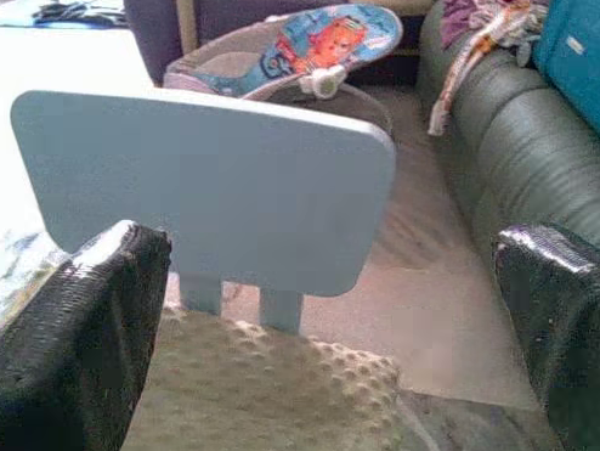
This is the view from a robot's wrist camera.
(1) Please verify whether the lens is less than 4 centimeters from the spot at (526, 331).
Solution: nope
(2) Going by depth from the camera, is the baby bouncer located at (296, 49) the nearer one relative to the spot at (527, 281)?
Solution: nope
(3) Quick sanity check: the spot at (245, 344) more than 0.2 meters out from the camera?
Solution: yep
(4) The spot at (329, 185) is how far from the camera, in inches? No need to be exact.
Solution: 18
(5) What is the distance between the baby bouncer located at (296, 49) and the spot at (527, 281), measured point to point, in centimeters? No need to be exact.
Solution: 151
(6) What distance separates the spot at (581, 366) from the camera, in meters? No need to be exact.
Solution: 0.08
